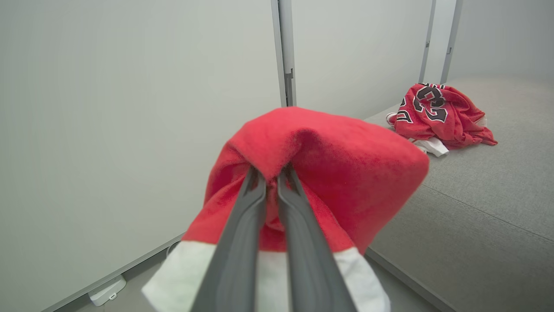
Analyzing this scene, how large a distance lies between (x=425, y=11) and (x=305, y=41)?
3.100 ft

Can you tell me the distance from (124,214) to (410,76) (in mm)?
1594

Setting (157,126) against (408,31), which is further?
(408,31)

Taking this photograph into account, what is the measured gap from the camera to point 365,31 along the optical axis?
915mm

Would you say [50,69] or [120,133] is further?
[120,133]

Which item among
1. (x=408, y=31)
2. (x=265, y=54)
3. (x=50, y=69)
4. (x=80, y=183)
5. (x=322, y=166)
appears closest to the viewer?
(x=322, y=166)

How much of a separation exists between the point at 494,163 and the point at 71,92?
33.61 inches

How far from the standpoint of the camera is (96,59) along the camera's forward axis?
437 millimetres

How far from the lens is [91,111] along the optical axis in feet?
1.510

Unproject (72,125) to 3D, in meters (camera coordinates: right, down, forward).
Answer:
(-0.449, -0.053, 0.447)

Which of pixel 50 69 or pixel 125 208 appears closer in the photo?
pixel 50 69

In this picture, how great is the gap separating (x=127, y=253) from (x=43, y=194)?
272 mm

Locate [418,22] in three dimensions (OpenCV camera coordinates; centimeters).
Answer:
(79.9, -71.6, 116.6)

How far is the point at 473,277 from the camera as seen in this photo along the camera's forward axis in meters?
0.332

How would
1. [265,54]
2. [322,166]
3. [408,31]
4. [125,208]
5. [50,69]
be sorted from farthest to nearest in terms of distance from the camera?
1. [408,31]
2. [265,54]
3. [125,208]
4. [50,69]
5. [322,166]

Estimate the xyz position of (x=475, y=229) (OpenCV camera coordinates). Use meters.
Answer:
(0.317, 0.127, 0.325)

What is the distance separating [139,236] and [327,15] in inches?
37.97

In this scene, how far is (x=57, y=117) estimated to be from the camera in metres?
0.427

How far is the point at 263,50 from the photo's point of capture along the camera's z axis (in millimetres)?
667

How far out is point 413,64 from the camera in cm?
128.1

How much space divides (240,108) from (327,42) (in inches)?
17.18

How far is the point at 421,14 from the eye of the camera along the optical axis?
3.780 ft

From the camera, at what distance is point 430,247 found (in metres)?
0.384
